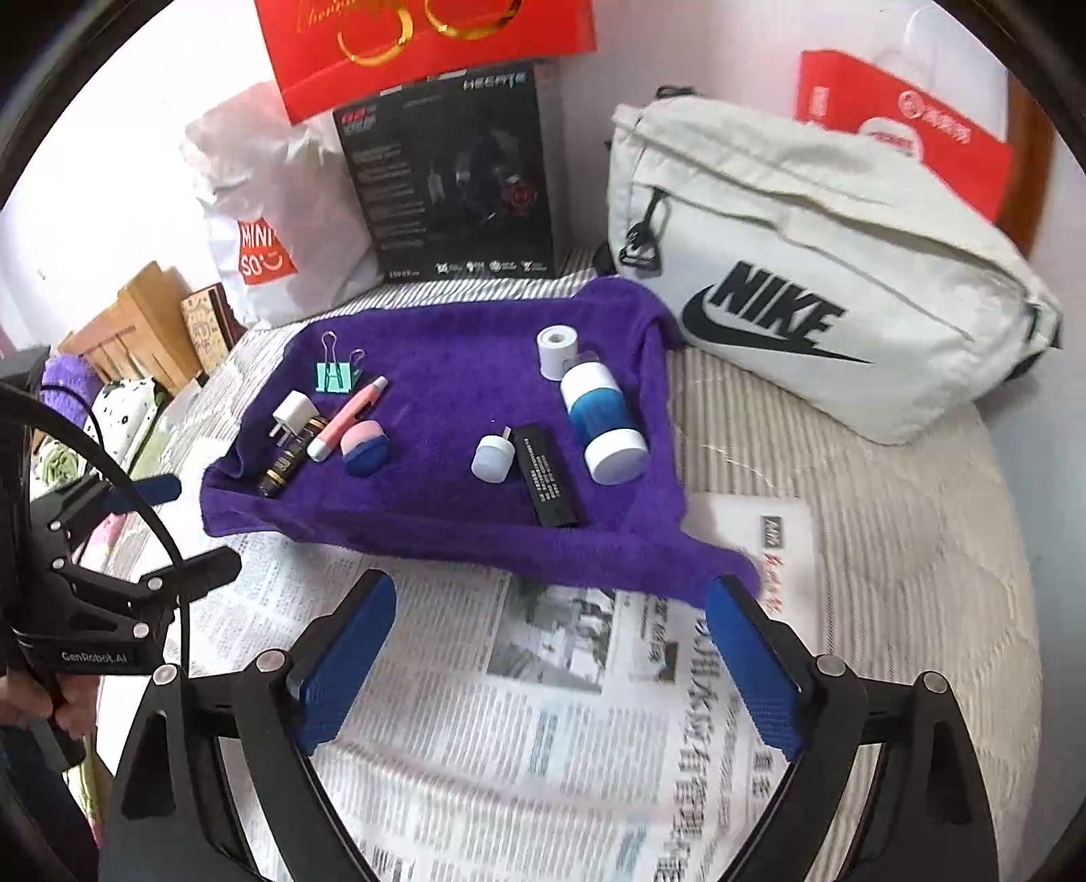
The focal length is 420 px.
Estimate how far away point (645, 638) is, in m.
0.201
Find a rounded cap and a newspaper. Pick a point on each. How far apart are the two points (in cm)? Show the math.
Rounded cap: pixel (616, 457), depth ≈ 22.9 cm
Newspaper: pixel (529, 730), depth ≈ 17.6 cm
Offset across the image ≈ 14.3 cm
Depth offset = 22.9 − 17.6 = 5.3 cm
Distance = √(offset across the image² + depth offset²) = √(14.3² + 5.3²) = 15.3 cm
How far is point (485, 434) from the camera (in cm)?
28.6
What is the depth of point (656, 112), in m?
0.218
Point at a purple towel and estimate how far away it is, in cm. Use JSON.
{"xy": [461, 366], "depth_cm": 33.2}
